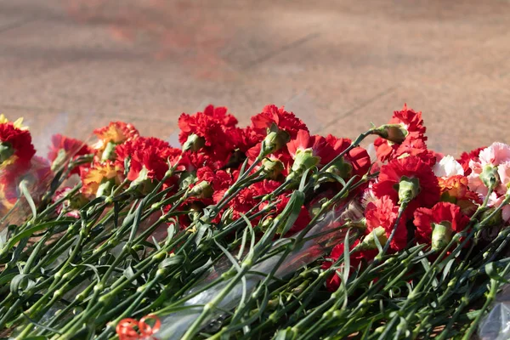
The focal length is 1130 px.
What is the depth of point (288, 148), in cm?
115.4
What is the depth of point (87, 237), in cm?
119.1
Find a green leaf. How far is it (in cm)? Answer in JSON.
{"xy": [346, 258], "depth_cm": 104.3}
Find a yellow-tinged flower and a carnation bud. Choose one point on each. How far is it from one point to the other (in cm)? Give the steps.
Yellow-tinged flower: at (115, 134), depth ≈ 146.3 cm
Carnation bud: at (392, 133), depth ≈ 120.6 cm
Gap across the image ≈ 32.8 cm
Depth gap = 146.3 - 120.6 = 25.7 cm
Total distance = √(gap across the image² + depth gap²) = √(32.8² + 25.7²) = 41.7 cm
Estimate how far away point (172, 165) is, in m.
1.250
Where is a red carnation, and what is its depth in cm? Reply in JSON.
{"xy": [410, 173], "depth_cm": 111.2}
